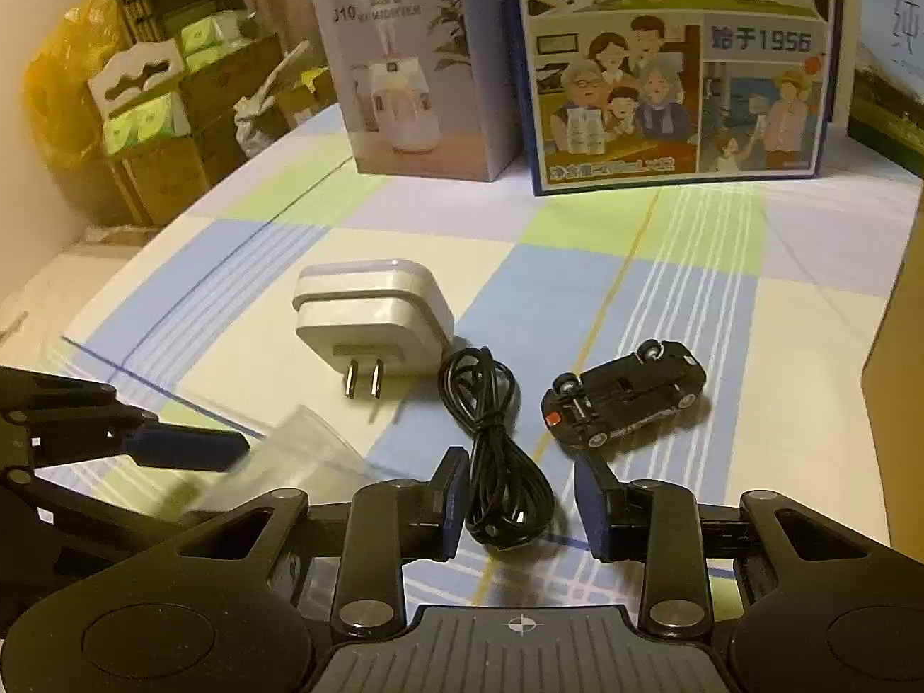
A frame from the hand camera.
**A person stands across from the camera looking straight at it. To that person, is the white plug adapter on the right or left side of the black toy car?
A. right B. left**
A

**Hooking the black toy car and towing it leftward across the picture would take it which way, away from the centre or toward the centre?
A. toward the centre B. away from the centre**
A

